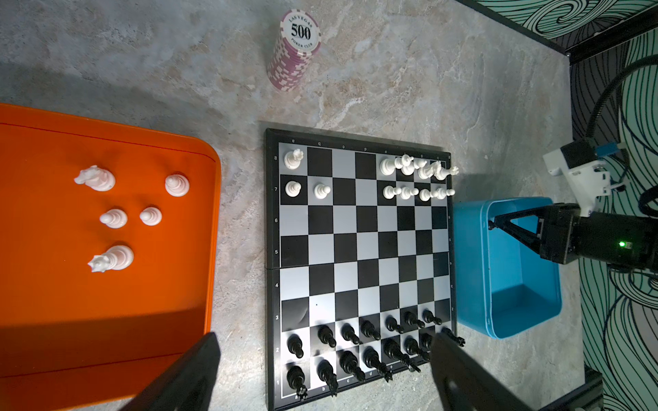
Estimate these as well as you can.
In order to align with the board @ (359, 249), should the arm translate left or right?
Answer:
right
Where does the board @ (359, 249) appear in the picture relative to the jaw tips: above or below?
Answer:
Above.
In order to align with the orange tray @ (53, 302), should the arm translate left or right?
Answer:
left
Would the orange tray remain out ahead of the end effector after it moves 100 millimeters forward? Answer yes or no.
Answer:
No.
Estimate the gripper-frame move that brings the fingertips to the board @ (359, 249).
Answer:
Right by 46 millimeters, down by 81 millimeters, forward by 175 millimeters.
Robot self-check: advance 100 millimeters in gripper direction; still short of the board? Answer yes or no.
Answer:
Yes.
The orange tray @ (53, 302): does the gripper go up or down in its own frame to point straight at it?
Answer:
Down.
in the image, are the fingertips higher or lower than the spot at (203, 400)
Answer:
Higher.
